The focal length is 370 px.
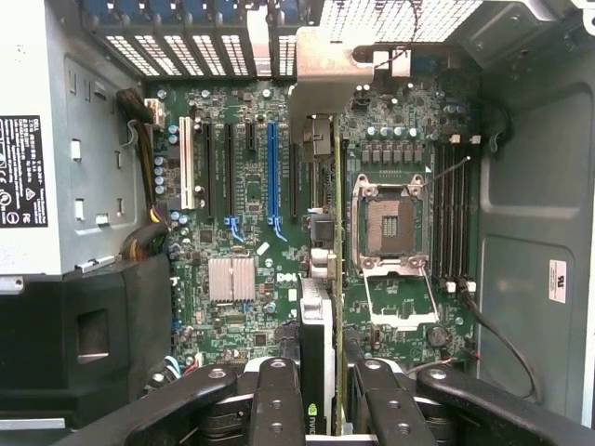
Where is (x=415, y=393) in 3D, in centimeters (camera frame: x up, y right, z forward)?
(-4.5, 3.2, 9.8)

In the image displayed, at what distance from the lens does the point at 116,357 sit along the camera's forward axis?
0.797 feet

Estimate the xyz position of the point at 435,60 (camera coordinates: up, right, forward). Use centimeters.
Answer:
(16.1, 13.4, 35.0)

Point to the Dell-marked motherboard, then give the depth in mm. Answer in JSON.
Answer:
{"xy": [244, 187], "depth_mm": 359}

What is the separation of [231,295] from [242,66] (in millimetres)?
213

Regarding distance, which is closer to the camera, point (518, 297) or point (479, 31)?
point (479, 31)

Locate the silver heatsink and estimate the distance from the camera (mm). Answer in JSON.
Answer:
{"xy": [231, 278], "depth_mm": 361}

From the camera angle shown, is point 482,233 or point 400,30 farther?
point 482,233

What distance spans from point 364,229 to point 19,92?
287mm

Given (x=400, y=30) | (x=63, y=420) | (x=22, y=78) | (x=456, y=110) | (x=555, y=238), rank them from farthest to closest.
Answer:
(x=456, y=110)
(x=400, y=30)
(x=555, y=238)
(x=63, y=420)
(x=22, y=78)

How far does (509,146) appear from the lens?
0.325 m

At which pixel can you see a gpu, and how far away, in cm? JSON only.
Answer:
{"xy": [316, 344], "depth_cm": 12.3}

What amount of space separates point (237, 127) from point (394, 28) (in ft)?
0.534

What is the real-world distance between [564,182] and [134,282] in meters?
0.318

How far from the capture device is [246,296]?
36.1cm

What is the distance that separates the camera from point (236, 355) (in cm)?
37.1

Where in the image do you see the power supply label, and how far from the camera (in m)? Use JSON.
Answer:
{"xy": [19, 171], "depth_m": 0.210}

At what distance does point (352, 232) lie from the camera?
36.4cm

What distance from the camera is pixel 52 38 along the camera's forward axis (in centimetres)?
21.2

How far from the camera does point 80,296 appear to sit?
22.2cm

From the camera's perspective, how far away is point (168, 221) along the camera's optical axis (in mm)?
354
